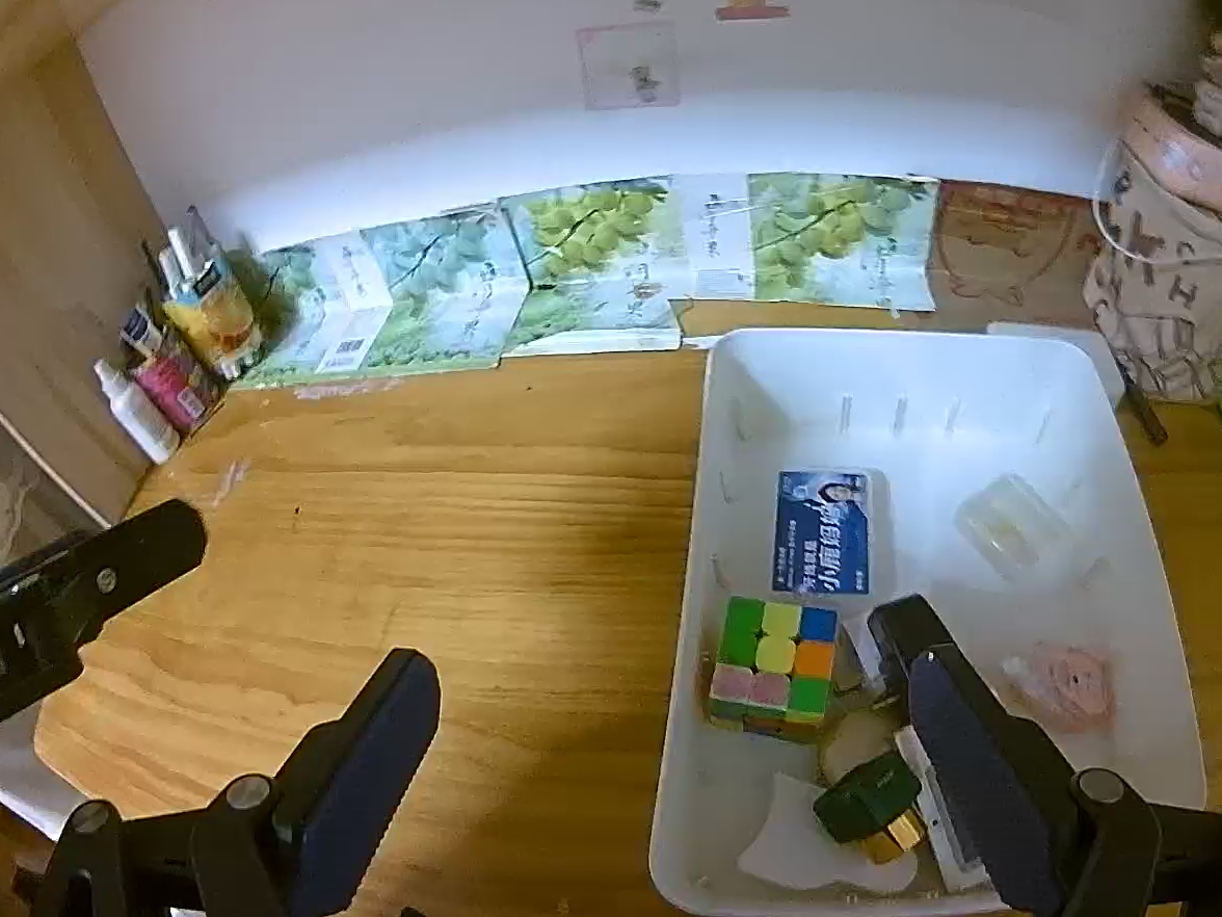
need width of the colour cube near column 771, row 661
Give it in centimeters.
5.3 cm
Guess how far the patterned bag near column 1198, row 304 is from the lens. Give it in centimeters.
33.8 cm
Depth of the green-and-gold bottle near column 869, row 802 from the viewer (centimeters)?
24.2 cm
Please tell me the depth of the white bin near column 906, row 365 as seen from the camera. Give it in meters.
0.379 m
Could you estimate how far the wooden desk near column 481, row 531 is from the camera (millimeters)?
422 mm
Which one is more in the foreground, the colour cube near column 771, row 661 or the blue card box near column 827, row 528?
The colour cube
